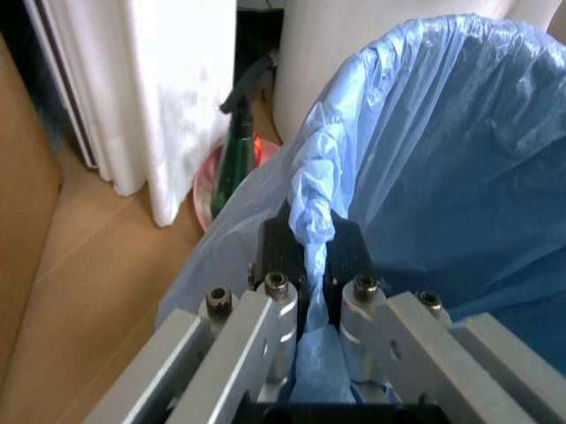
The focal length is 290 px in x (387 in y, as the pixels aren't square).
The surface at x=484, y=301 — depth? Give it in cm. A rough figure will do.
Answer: about 23 cm
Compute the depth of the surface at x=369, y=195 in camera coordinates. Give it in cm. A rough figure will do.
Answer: about 21 cm
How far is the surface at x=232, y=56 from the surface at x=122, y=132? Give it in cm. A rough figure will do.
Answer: about 19 cm
